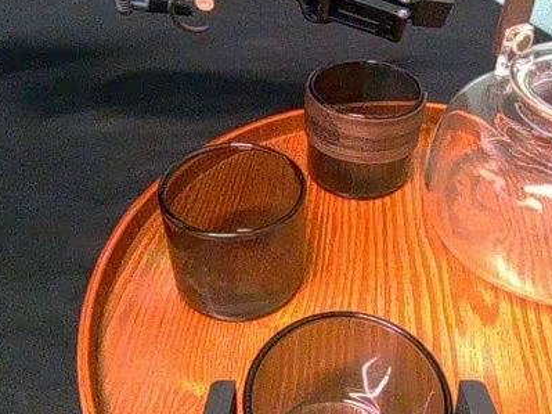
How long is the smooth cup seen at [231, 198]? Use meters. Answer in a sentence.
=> End to end, the smooth cup seen at [231, 198] spans about 0.08 m.
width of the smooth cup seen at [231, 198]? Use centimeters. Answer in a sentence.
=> Measured across, the smooth cup seen at [231, 198] comes to 6 cm.
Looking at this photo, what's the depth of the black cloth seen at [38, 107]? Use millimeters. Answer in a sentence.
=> Seen from the camera, the black cloth seen at [38, 107] lies at a depth of 401 mm.
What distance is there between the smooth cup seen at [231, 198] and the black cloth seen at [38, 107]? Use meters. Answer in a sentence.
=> Taking depth into account, the smooth cup seen at [231, 198] and the black cloth seen at [38, 107] are 0.21 m apart.
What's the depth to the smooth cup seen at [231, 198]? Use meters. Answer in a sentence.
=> The estimated depth of the smooth cup seen at [231, 198] from the camera is 0.29 m.
